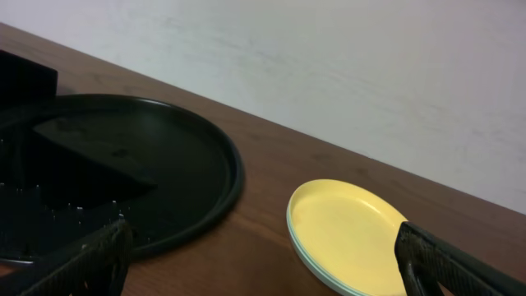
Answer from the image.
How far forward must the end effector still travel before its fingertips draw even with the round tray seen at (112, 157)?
Approximately 0.263 m.
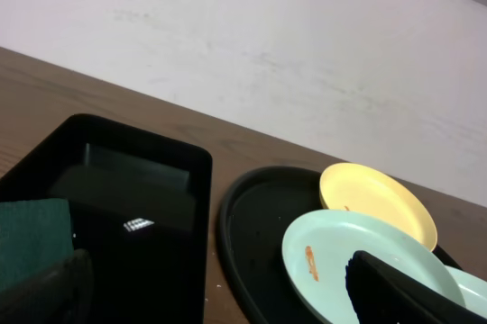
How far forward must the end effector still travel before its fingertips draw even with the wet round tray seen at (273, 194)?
Approximately 0.308 m.
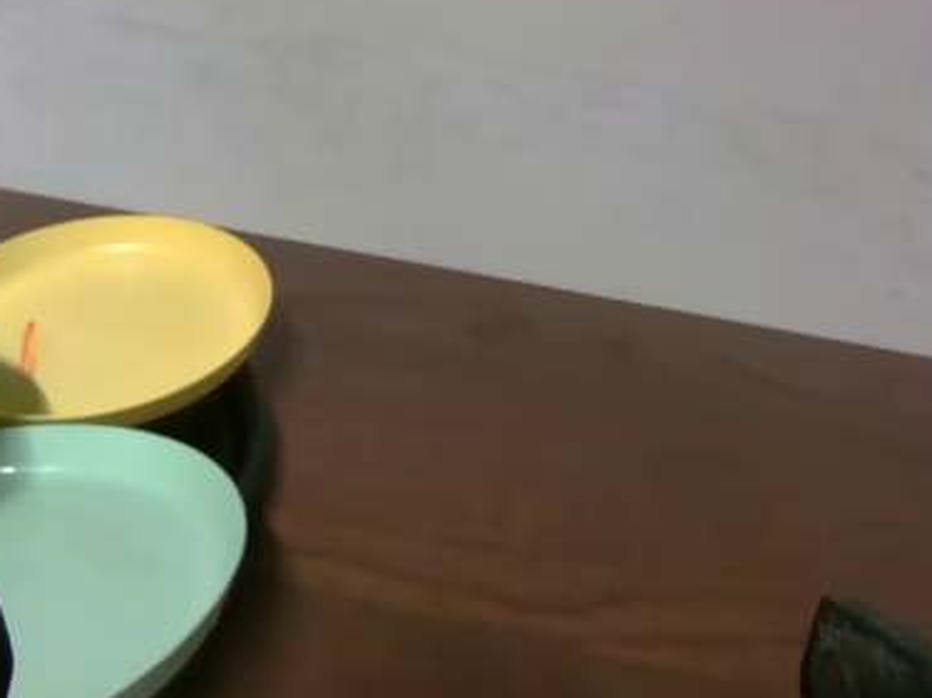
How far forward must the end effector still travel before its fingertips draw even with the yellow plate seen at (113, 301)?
Approximately 0.352 m.
